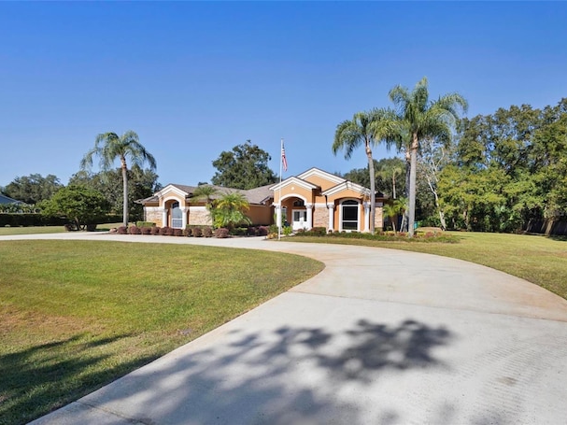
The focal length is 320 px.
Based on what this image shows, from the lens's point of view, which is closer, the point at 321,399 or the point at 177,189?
the point at 321,399

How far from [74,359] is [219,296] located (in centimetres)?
288

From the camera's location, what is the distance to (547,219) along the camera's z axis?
30.1m

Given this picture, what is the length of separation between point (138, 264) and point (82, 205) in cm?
2384

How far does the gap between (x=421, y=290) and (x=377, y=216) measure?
758 inches

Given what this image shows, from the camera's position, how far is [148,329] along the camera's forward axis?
196 inches

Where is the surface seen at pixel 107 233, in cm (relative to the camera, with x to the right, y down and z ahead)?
(-1439, 176, 2627)

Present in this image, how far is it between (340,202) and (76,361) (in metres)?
23.6

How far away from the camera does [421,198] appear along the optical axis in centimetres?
4179

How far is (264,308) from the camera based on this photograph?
219 inches

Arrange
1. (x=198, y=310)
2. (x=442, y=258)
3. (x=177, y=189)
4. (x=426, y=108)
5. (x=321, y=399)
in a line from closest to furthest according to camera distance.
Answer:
(x=321, y=399) < (x=198, y=310) < (x=442, y=258) < (x=426, y=108) < (x=177, y=189)

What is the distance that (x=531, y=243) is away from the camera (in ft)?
62.1

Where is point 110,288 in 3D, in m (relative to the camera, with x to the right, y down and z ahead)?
(-4.08, 1.79, 7.57)

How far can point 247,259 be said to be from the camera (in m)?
11.4

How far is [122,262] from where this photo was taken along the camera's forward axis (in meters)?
10.6

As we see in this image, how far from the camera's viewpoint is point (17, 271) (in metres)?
9.60

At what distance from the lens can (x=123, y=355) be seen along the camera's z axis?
3.94m

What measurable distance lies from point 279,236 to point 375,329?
16.1 meters

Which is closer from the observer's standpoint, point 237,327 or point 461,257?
point 237,327

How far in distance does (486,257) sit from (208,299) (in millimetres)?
10364

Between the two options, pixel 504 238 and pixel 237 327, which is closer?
pixel 237 327

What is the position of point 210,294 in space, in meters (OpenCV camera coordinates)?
(-1.53, 1.72, 6.73)

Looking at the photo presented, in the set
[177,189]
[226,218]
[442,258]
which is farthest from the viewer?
[177,189]
